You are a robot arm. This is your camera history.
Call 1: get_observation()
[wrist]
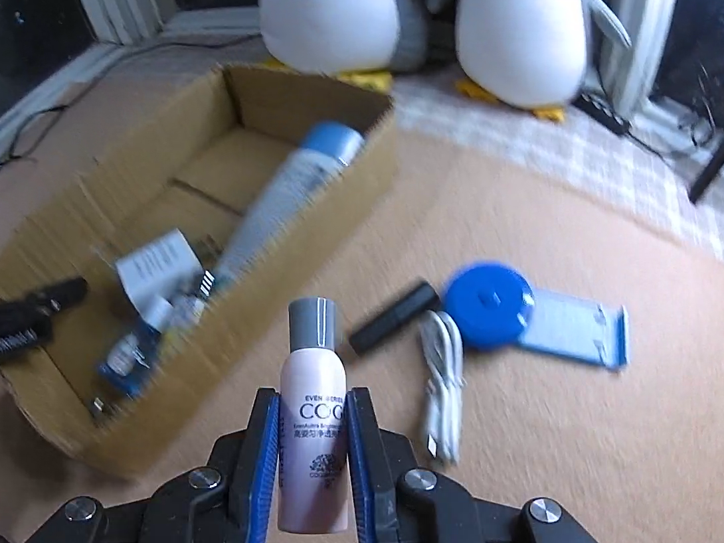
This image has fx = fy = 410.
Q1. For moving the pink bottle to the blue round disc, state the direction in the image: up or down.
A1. Up.

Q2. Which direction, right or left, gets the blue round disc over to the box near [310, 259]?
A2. Left.

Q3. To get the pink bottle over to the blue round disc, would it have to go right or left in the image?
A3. Right.

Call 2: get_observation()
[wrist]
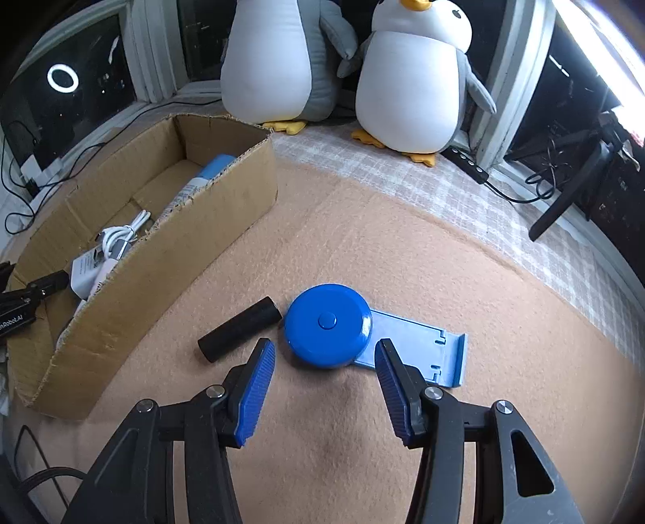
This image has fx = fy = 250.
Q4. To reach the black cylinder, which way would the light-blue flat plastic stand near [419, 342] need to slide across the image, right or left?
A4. Left.

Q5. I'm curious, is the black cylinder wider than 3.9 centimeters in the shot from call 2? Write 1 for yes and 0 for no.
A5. 0

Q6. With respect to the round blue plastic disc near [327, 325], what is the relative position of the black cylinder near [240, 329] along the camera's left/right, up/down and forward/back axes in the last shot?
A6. 4.9 centimeters to the left; 0.3 centimeters down; 0.1 centimeters back.

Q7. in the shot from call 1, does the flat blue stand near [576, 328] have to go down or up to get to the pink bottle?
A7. Down.

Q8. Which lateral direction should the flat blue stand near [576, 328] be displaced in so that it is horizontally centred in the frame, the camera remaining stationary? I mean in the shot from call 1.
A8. Left.

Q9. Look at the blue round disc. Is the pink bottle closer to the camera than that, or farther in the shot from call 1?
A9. Closer.

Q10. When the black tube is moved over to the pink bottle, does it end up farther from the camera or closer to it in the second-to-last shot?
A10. Closer.

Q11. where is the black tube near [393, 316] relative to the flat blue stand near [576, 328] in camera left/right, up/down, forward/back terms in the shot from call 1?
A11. 10.6 centimeters to the left; 0.8 centimeters up; 1.3 centimeters forward.

